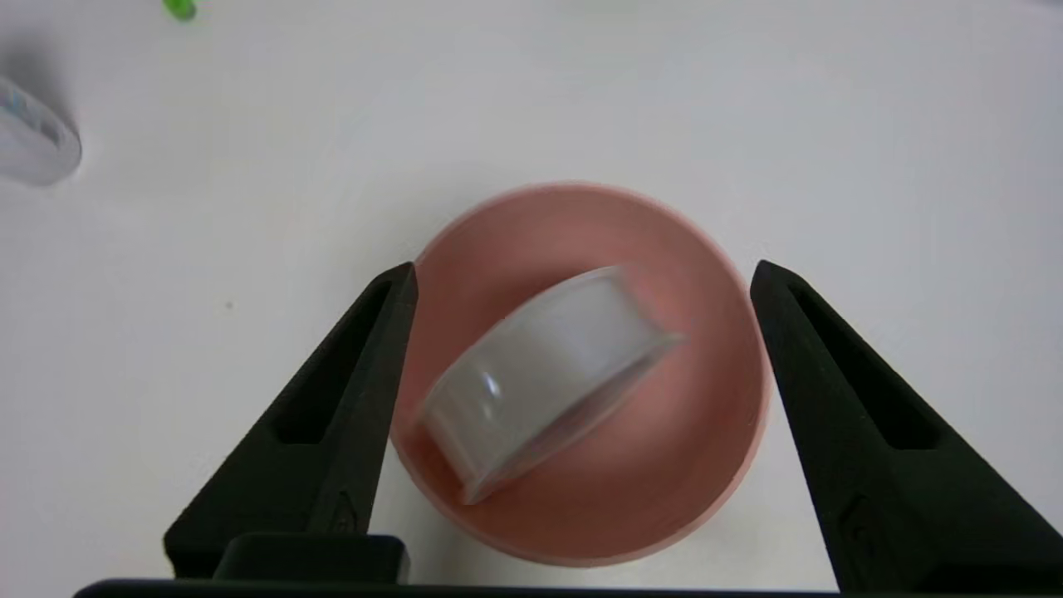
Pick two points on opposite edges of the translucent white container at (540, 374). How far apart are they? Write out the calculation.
Real span ≈ 9.2 cm
Opposite edges: (446, 456), (638, 299)
Apparent span = √((638 - 446)² + (456 - 299)²) = 248 px
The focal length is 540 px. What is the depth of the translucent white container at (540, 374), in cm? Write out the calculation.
Depth = focal length × real span / apparent span = 540 × 9.2 / 248 = 20.0 cm
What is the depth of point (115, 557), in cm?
25.1
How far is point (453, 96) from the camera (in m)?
0.344
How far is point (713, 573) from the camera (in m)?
0.251
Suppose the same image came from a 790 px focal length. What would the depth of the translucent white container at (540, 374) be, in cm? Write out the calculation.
Depth = focal length × real span / apparent span = 790 × 9.2 / 248 = 29.3 cm
